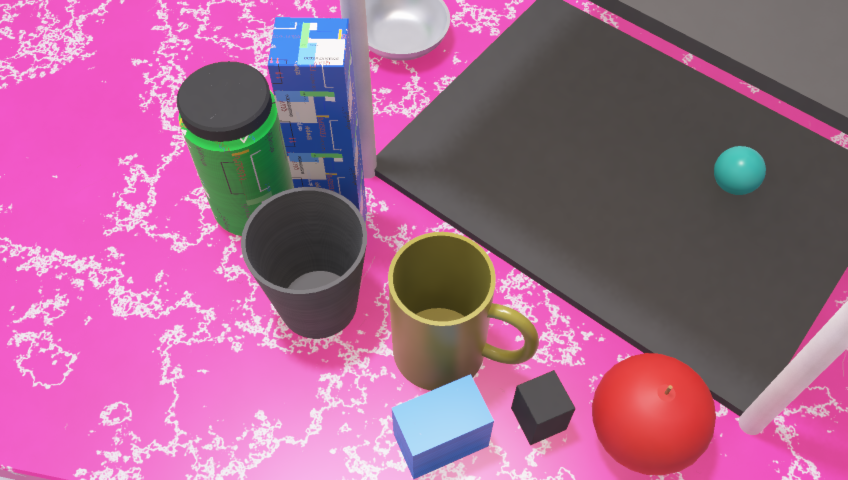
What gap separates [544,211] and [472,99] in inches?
5.20

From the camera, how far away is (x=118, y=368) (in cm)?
62.9

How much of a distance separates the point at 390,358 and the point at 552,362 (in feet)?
0.398

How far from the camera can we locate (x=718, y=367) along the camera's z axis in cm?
62.2

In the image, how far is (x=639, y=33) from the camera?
81.3cm

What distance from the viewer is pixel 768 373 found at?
620mm

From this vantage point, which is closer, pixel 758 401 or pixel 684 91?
pixel 758 401

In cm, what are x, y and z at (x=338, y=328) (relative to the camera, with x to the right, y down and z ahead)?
(-6.4, 6.7, 63.7)

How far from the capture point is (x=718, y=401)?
0.616m

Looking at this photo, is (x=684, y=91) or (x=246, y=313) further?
(x=684, y=91)

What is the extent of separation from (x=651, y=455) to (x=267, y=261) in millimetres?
297

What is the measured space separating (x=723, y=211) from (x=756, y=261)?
0.166 ft

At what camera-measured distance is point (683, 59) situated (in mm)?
795

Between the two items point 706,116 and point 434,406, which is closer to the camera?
point 434,406

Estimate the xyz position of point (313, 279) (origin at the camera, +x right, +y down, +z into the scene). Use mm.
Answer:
(-87, 31, 665)

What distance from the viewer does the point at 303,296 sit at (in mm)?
558

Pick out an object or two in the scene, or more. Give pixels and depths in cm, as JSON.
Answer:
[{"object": "box", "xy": [318, 104], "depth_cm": 53.0}, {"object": "bowl", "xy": [405, 27], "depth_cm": 81.0}]

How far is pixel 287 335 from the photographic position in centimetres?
64.4
